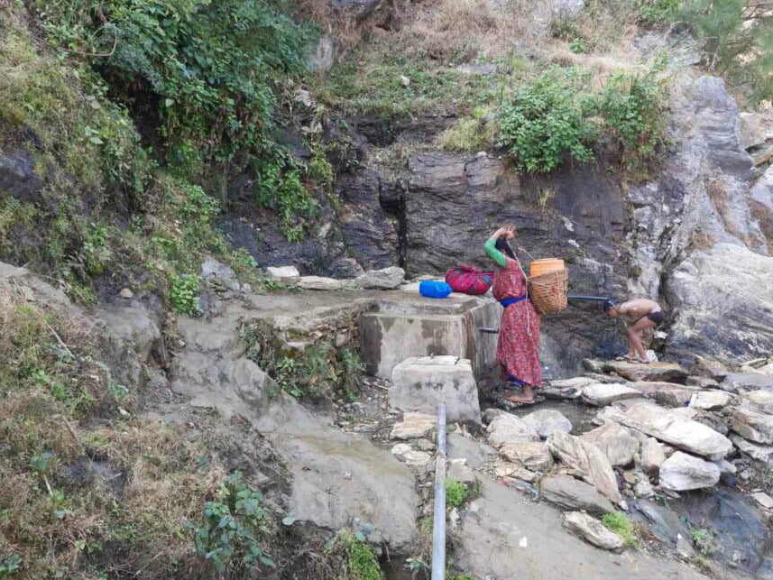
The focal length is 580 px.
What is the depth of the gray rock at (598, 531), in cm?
387.1
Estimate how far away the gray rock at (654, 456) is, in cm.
510.2
